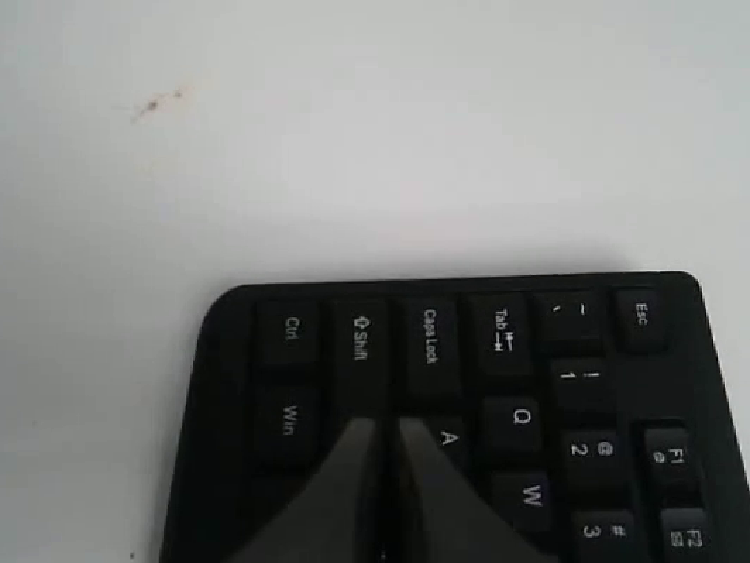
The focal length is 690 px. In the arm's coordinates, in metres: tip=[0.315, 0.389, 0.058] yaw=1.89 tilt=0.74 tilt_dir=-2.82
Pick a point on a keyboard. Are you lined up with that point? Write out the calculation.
Keyboard: pixel (570, 394)
Where the gripper would land if lowered vertically: (375, 537)
Offset right in the image ≈ 0.049 m
Offset up in the image ≈ 0.034 m
Image right, in the arm's axes = (cos(yaw), sin(yaw)) = (cos(1.89), sin(1.89)) = (-0.314, 0.949)
Image up, in the arm's axes = (-sin(yaw), cos(yaw)) = (-0.949, -0.314)
Move = offset right × image right + offset up × image up = 0.049 × (-0.314, 0.949) + 0.034 × (-0.949, -0.314) = (-0.048, 0.036) m
Target = tip + move = (0.315, 0.389) + (-0.048, 0.036) = (0.267, 0.425) m
Distance to move = √((-0.048)² + 0.036²) = 0.060 m
Lined up (within 0.02 m)? 0.060 ≥ 0.02, so no
